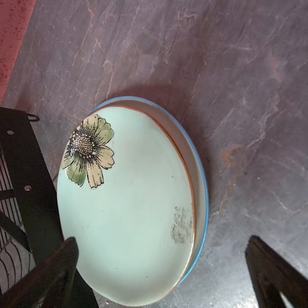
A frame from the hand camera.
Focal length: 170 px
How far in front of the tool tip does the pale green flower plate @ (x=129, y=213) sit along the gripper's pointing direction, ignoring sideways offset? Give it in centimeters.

8.8 cm along the approach axis.

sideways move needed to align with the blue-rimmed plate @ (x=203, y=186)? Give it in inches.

Something like 1.5 in to the right.

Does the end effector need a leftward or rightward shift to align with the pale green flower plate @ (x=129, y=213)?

My answer: left.

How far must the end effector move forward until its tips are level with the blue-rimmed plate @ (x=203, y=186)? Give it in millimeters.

55 mm or so.

